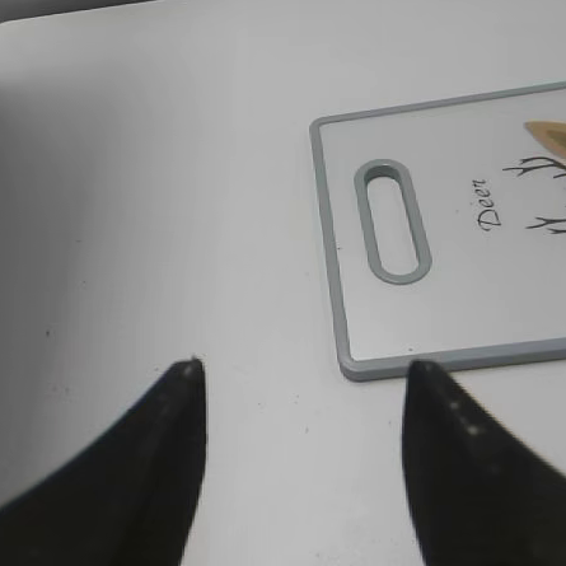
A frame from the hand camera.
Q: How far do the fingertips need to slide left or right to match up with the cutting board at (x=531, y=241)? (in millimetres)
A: 148 to the right
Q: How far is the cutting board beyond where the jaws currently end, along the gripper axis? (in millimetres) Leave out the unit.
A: 272
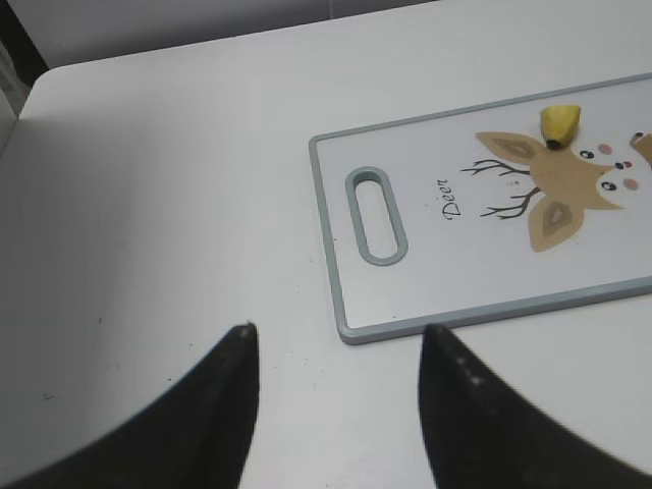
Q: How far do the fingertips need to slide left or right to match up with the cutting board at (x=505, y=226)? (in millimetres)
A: 139 to the right
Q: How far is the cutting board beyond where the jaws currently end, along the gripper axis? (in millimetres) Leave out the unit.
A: 277
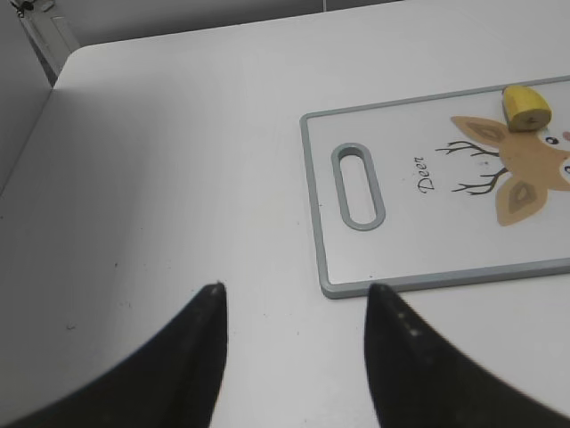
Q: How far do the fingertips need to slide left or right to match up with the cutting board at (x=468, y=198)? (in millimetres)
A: 160 to the right
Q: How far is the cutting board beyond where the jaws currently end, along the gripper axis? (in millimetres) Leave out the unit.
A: 272
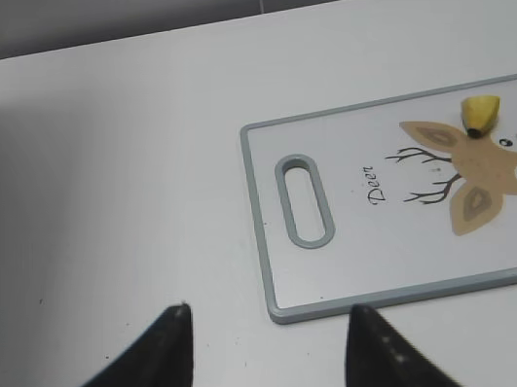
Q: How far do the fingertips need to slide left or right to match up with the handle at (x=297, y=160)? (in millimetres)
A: 33 to the right
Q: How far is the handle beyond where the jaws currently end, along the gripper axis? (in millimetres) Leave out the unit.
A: 346
